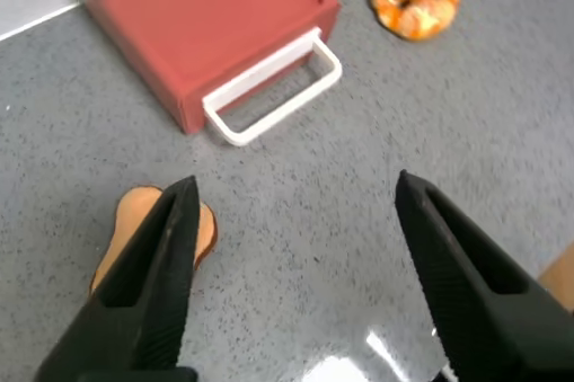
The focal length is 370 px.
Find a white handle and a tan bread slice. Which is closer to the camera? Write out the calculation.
White handle: pixel (307, 44), depth ≈ 38.2 cm
Tan bread slice: pixel (137, 202), depth ≈ 34.2 cm
Comparison: 34.2 < 38.2
Closer to the camera: tan bread slice
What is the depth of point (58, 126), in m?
0.379
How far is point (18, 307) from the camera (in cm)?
32.7
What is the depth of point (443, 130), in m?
0.427
